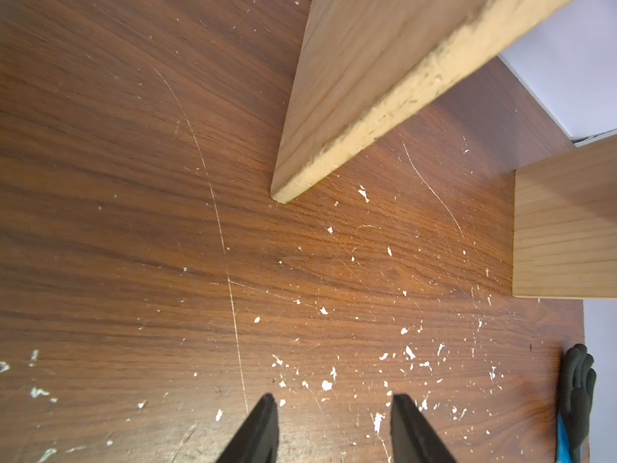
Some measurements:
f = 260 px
Input: Is the surface at [80, 314] nearer to the camera than the surface at [263, 387], or the other way round?
Output: the surface at [80, 314]
Input: How much extra distance from the camera does the surface at [301, 291] have compared with the surface at [453, 57]?
Output: around 12.2 centimeters
Input: how far away is the surface at [420, 343] from the camera in this shot
Output: around 25.9 centimeters
Input: Could you check which is nearer to the camera, the surface at [117, 102] or the surface at [268, 435]?
Output: the surface at [268, 435]
